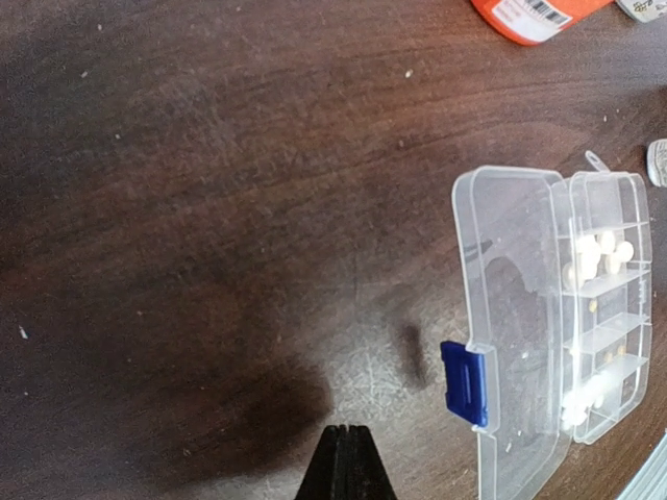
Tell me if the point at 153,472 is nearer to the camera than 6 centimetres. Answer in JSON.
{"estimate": false}
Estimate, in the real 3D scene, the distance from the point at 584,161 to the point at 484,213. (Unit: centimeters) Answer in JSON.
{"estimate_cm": 7.7}
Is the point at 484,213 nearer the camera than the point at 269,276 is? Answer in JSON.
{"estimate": false}
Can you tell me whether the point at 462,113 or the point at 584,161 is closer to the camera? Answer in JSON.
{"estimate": "point at 462,113"}
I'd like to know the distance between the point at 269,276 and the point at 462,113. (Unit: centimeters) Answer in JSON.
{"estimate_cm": 9.2}
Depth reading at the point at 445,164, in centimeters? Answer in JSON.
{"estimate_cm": 11.8}
